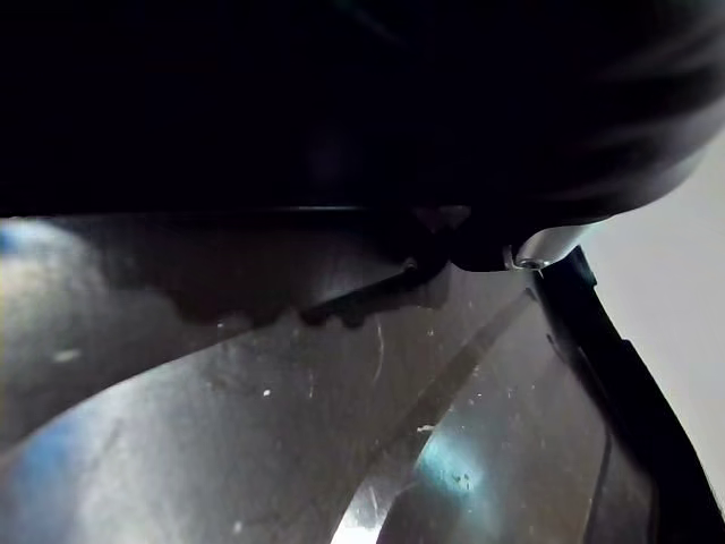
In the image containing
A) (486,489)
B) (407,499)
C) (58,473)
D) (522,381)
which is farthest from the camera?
(522,381)

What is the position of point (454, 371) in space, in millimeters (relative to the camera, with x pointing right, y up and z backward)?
(26, -27, -106)

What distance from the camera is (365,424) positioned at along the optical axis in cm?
7.8

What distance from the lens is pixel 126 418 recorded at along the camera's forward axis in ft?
0.16

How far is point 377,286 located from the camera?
3.61 inches

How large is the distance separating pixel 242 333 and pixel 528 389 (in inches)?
4.32

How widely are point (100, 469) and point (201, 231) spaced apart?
4.0cm

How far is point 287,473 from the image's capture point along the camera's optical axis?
0.06m

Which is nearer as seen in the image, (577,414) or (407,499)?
(407,499)

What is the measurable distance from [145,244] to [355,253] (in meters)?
0.04

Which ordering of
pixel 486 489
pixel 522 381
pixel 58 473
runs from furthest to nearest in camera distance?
pixel 522 381 > pixel 486 489 > pixel 58 473

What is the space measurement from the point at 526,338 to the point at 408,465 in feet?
0.27

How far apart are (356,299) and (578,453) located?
119mm

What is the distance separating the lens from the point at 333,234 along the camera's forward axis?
0.08 meters

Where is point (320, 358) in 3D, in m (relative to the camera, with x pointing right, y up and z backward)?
(-0.011, -0.016, -0.074)

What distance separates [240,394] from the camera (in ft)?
0.20

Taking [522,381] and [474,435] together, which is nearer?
[474,435]

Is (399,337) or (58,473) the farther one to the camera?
(399,337)

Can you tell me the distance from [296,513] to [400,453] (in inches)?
1.18

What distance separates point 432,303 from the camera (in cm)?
10.6

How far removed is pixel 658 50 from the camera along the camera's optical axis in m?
0.04

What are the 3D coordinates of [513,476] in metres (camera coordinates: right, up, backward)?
(0.046, -0.063, -0.111)

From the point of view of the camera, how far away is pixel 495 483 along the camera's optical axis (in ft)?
0.34
